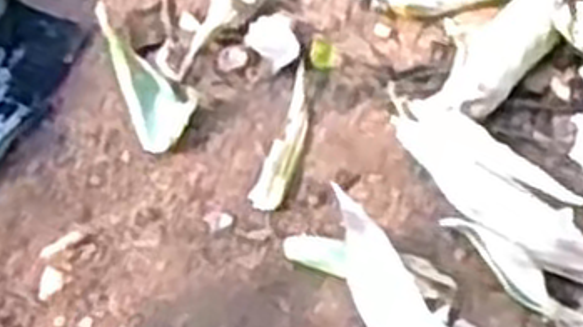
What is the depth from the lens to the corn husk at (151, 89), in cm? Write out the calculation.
Opposite edges: (102, 0), (158, 155)
Real size parallel to the image plane: about 14.0 cm
Size in the image = sqrt((158 - 102)^2 + (155 - 0)^2) = 165 px
Focal length: about 1270 px
Depth = focal length * real size / size in the image = 1270 * 14.0 / 165 = 107.8 cm
